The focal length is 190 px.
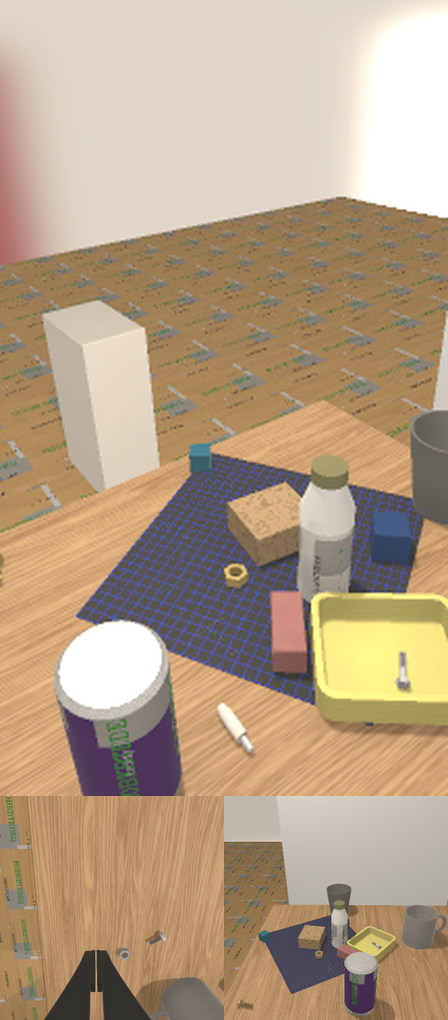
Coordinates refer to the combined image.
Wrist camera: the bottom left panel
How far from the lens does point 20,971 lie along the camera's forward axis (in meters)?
1.325

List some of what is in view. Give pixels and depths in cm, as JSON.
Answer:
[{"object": "nut", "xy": [125, 956], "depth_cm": 29.9}, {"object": "bolt", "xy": [159, 938], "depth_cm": 29.1}]

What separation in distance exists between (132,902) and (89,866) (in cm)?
8.1

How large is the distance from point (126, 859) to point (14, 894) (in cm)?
109.3

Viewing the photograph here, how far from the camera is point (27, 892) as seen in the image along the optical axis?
1.150 meters

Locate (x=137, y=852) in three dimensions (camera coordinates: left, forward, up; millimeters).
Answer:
(-34, 253, 74)

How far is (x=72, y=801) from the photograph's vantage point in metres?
0.223

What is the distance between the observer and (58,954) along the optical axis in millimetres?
287

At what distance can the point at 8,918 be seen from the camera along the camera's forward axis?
1.187 meters

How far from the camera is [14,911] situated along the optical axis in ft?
3.867

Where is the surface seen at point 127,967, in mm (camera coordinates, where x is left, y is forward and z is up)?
(-26, 311, -98)

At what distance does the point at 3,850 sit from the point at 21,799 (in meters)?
0.301

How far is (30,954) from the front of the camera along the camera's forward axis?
1.291 m

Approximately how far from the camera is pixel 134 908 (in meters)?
0.279
